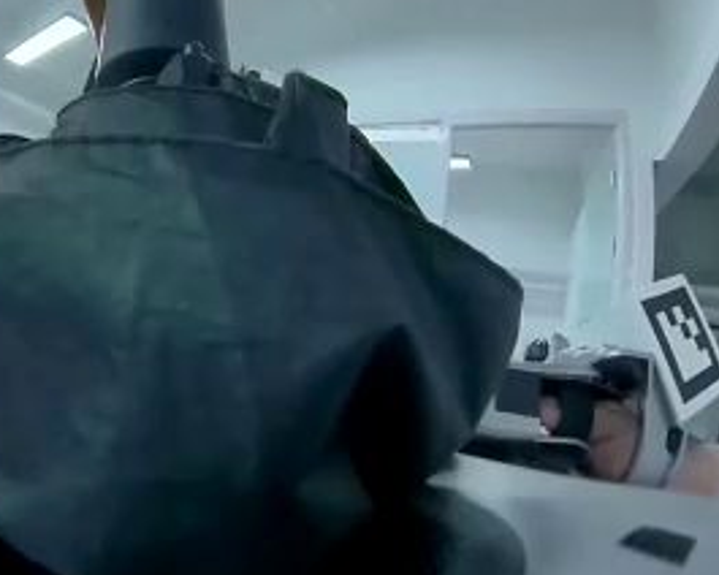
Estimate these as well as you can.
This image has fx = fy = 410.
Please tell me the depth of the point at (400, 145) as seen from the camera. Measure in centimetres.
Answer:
The distance from the camera to the point at (400, 145) is 267 cm.
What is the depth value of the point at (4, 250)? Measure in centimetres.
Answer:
The image puts the point at (4, 250) at a depth of 5 cm.
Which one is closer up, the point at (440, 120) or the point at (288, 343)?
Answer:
Of the point at (440, 120) and the point at (288, 343), the lower depth value goes to the point at (288, 343).
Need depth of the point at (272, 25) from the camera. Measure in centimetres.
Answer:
The estimated depth of the point at (272, 25) from the camera is 298 cm.
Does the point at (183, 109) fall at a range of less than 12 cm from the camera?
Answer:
yes
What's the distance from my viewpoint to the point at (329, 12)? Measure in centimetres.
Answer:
The z-distance from the camera to the point at (329, 12) is 283 cm.
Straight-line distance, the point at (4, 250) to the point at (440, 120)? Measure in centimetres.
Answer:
The actual distance between the point at (4, 250) and the point at (440, 120) is close to 278 cm.
